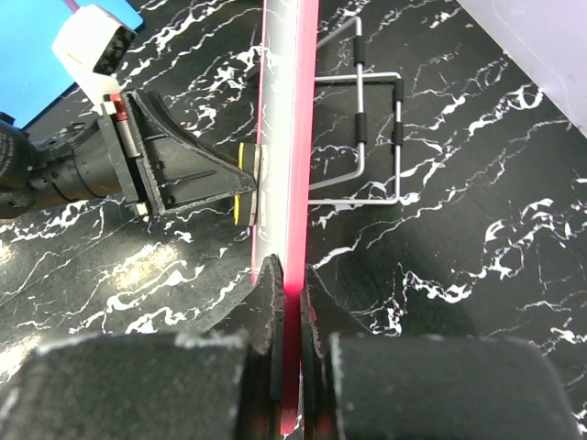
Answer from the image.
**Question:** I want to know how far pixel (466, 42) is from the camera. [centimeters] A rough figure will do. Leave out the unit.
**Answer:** 40

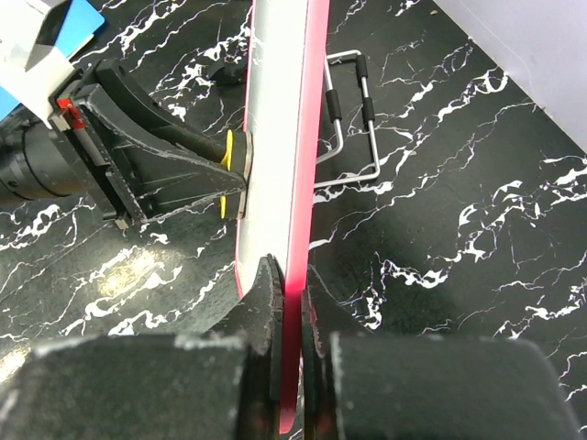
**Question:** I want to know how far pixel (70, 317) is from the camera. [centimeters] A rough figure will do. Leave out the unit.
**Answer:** 40

